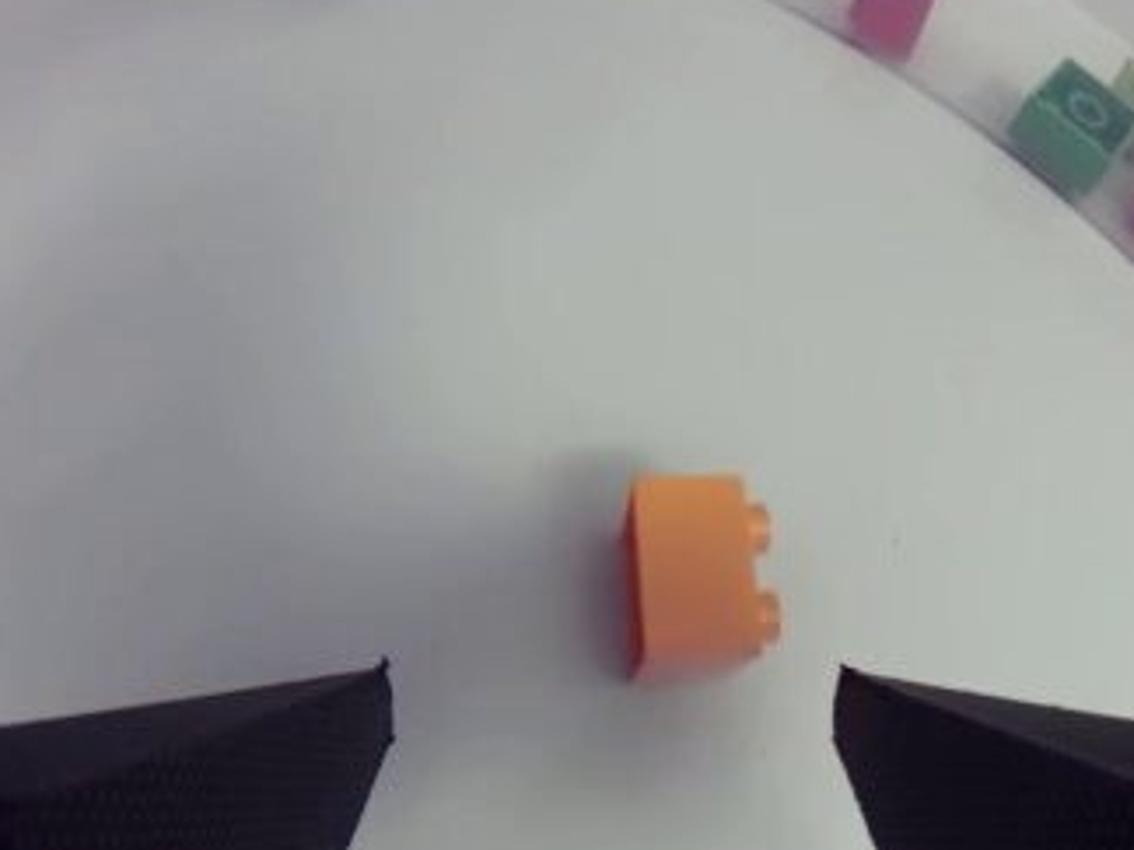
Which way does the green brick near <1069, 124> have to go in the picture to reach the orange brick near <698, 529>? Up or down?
Down.
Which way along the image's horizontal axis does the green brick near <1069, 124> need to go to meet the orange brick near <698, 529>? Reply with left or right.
Left.
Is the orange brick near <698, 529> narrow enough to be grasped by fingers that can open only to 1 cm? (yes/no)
No.
